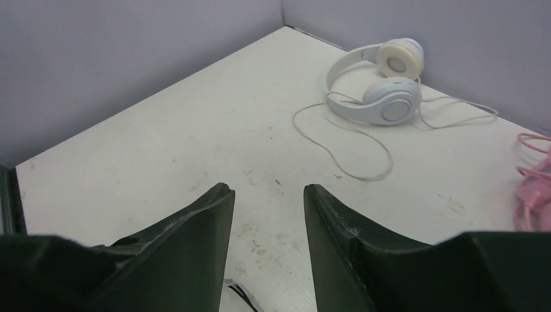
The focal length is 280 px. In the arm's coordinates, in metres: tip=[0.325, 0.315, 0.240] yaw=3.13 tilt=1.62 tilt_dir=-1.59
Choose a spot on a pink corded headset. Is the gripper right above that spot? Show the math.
Pink corded headset: pixel (534, 188)
Where the gripper would land: (296, 310)
Error right in the image ≈ 0.282 m
Error up in the image ≈ 0.099 m
Image right, in the arm's axes = (cos(yaw), sin(yaw)) = (cos(3.13), sin(3.13)) = (-1.000, 0.012)
Image up, in the arm's axes = (-sin(yaw), cos(yaw)) = (-0.012, -1.000)
Move = error right * image right + error up * image up = 0.282 * (-1.000, 0.012) + 0.099 * (-0.012, -1.000) = (-0.283, -0.096) m
Target = tip + move = (0.325, 0.315) + (-0.283, -0.096) = (0.042, 0.219) m
Distance to move = sqrt((-0.283)^2 + (-0.096)^2) = 0.299 m
Lined up (within 0.02 m)? 0.299 >= 0.02, so no
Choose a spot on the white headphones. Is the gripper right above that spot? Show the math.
White headphones: pixel (391, 102)
Where the gripper would land: (296, 310)
Error right in the image ≈ 0.170 m
Error up in the image ≈ 0.272 m
Image right, in the arm's axes = (cos(yaw), sin(yaw)) = (cos(3.13), sin(3.13)) = (-1.000, 0.012)
Image up, in the arm's axes = (-sin(yaw), cos(yaw)) = (-0.012, -1.000)
Move = error right * image right + error up * image up = 0.170 * (-1.000, 0.012) + 0.272 * (-0.012, -1.000) = (-0.173, -0.270) m
Target = tip + move = (0.325, 0.315) + (-0.173, -0.270) = (0.152, 0.045) m
Distance to move = sqrt((-0.173)^2 + (-0.270)^2) = 0.321 m
Lined up (within 0.02 m)? 0.321 >= 0.02, so no
